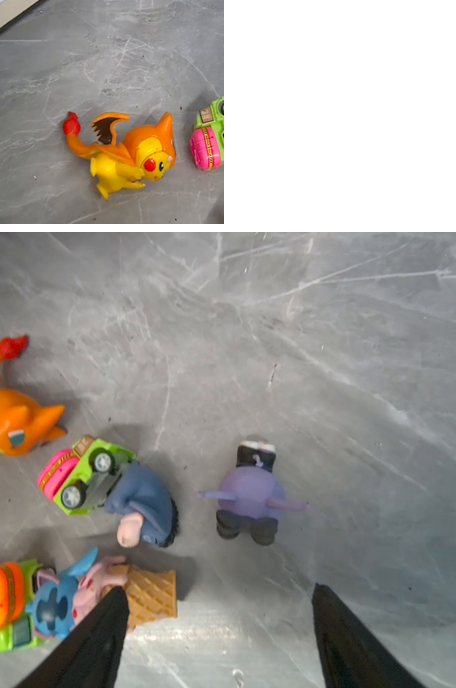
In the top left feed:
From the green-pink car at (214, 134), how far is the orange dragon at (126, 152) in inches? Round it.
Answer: Somewhere around 3in.
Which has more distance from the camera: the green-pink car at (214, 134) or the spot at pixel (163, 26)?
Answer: the spot at pixel (163, 26)
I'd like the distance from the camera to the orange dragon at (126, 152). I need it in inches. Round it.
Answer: Around 8in.
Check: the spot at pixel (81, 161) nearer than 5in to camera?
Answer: nope
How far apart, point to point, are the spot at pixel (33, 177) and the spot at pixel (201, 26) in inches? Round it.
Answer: They're about 8in apart.
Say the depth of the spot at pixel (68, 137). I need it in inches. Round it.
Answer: It's roughly 9in from the lens.
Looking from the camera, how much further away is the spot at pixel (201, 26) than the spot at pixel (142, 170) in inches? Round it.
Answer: The gap is 4in.
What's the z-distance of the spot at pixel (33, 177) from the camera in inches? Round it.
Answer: It's about 9in away.
